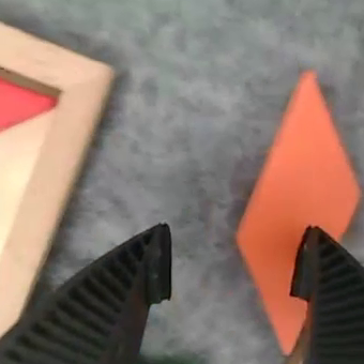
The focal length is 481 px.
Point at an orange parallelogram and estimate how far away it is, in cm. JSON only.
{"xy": [300, 174], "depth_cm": 13.3}
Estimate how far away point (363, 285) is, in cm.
10.2
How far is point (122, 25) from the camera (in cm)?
12.9
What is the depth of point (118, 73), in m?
0.130
